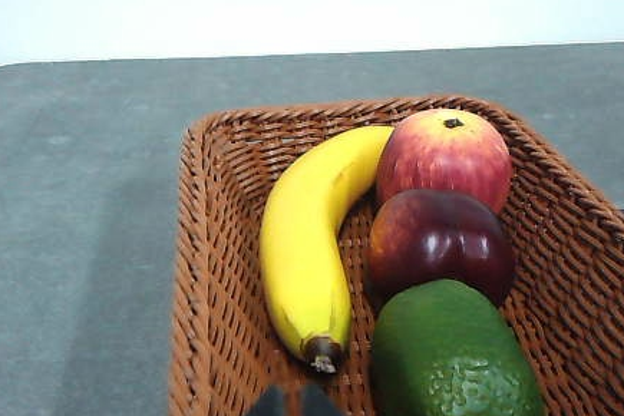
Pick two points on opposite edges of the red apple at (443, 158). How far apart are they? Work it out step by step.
Real size ≈ 6.6 cm
Opposite edges: (383, 152), (511, 165)
Size in pixels = sqrt((511 - 383)^2 + (165 - 152)^2) = 129 px
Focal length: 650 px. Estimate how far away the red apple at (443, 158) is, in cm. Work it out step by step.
Distance from the camera = focal length * real size / size in pixels = 650 * 6.6 / 129 = 33.3 cm
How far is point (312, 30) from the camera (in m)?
0.720
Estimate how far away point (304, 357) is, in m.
0.254
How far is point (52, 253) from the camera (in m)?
0.381
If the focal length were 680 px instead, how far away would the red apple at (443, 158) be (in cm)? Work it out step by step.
Distance from the camera = focal length * real size / size in pixels = 680 * 6.6 / 129 = 34.8 cm
